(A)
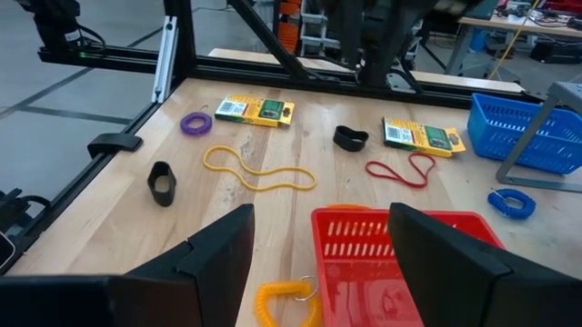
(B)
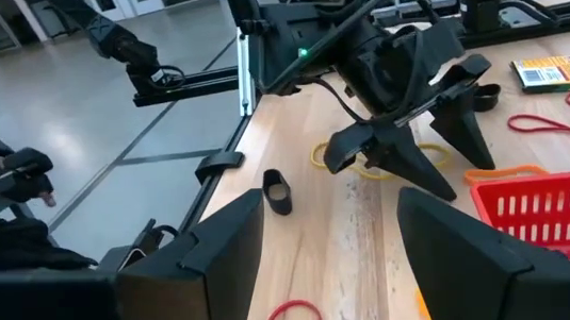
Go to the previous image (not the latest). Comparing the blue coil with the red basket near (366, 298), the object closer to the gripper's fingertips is the red basket.
